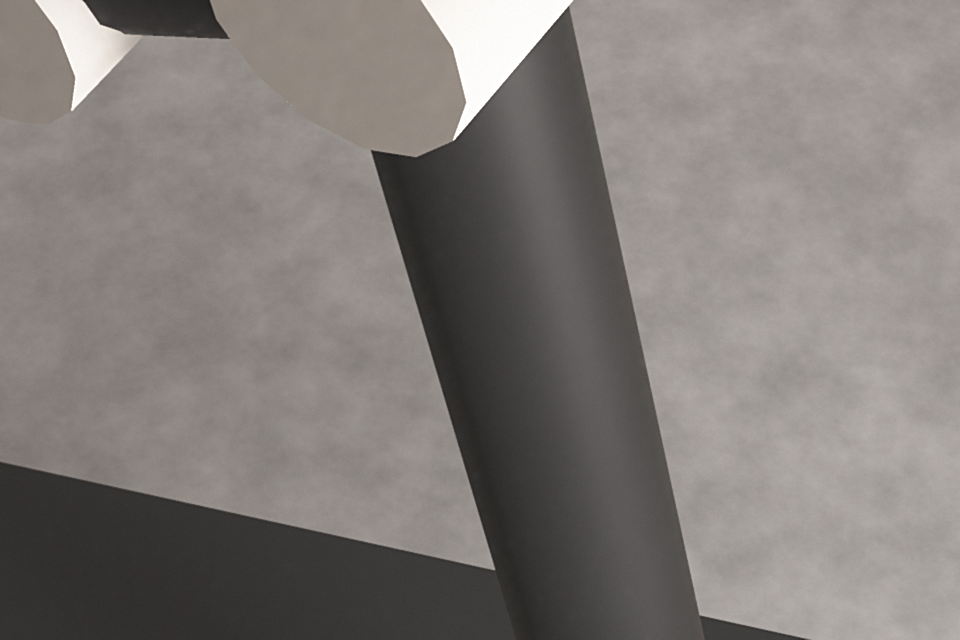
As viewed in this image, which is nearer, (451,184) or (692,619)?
(451,184)

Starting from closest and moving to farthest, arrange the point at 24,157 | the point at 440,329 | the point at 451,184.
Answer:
the point at 451,184
the point at 440,329
the point at 24,157

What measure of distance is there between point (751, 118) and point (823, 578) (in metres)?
0.501

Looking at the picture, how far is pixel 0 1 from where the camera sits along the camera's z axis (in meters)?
0.760

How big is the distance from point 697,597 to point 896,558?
0.173m

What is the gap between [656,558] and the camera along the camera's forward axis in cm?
84.8

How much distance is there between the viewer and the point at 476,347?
765mm

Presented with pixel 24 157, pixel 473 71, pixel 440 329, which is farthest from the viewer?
pixel 24 157

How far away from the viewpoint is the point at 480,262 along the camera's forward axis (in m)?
0.737

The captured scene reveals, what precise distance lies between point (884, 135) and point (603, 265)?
1.908 meters

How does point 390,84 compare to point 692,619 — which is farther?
point 692,619

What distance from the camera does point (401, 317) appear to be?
8.221 feet

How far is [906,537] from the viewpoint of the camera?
2.372m

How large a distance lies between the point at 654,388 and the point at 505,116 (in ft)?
5.802

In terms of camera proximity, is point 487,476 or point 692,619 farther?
point 692,619

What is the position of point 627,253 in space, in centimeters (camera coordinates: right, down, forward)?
(13.4, -6.0, 254.8)

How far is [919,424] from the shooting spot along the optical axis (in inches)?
96.03

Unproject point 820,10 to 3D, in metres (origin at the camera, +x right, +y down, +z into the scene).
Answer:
(0.330, -0.300, 2.721)

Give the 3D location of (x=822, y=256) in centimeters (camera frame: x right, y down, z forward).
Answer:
(31.1, -5.8, 254.6)

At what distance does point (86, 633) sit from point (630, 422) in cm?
53.1

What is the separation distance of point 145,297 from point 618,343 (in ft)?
5.807

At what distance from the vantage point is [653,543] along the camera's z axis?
84.3cm

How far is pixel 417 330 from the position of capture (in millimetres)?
2497
